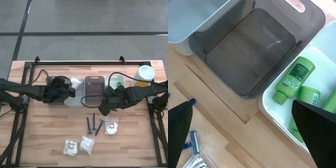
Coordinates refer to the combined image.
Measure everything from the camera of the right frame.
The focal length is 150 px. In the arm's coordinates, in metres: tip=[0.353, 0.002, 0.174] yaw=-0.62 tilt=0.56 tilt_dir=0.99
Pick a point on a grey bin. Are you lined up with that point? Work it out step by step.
Grey bin: pixel (256, 46)
Where the gripper would land: (239, 112)
Error right in the image ≈ 0.034 m
Error up in the image ≈ 0.133 m
Image right, in the arm's axes = (cos(yaw), sin(yaw)) = (cos(-0.62), sin(-0.62)) = (0.814, -0.581)
Image up, in the arm's axes = (-sin(yaw), cos(yaw)) = (0.581, 0.814)
Move = error right × image right + error up × image up = 0.034 × (0.814, -0.581) + 0.133 × (0.581, 0.814) = (0.105, 0.089) m
New position = tip + move = (0.353, 0.002) + (0.105, 0.089) = (0.458, 0.091) m
Distance to move = √(0.105² + 0.089²) = 0.138 m
Lined up (within 0.02 m)? 0.138 ≥ 0.02, so no
